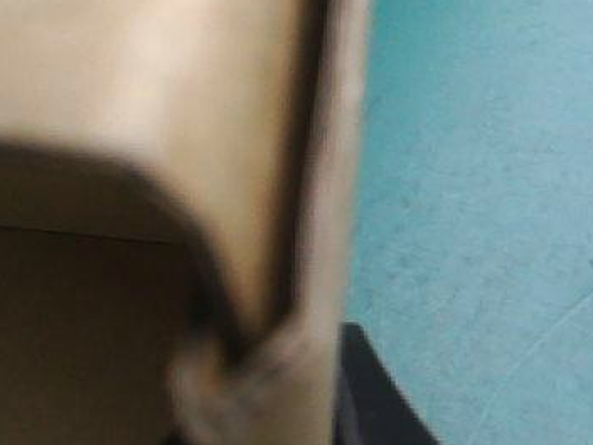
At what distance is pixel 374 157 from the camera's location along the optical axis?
25.3cm

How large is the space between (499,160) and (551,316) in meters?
0.050

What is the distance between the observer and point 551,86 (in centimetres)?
26.3

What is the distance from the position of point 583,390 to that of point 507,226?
0.049m

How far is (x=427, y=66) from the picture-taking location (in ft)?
0.880

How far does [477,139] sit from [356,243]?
0.052m

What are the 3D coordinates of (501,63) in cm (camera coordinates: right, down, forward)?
(6.6, -5.2, 26.8)

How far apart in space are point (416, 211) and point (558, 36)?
8.2 cm

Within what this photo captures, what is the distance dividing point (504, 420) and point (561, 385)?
0.060 ft

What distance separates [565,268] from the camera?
0.235m

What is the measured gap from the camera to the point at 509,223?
0.241 m

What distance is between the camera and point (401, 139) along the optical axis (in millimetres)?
256

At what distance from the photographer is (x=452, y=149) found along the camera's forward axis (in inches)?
9.98

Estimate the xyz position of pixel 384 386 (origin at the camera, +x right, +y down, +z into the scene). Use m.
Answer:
(0.011, 0.020, 0.101)

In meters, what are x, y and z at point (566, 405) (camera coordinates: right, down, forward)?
(0.069, 0.046, 0.218)

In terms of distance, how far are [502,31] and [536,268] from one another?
3.36 inches

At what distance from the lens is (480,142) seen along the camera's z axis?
25.4cm

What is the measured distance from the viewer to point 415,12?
0.914ft
